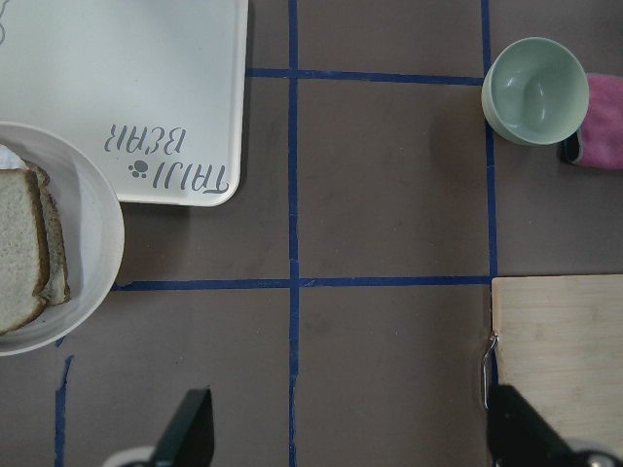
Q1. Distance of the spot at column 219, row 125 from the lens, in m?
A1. 0.500 m

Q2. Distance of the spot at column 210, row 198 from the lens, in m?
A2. 0.494 m

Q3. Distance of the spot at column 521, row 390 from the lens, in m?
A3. 0.518 m

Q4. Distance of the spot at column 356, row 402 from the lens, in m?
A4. 0.507 m

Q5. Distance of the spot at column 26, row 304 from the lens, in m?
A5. 0.417 m

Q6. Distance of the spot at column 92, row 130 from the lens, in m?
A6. 0.483 m

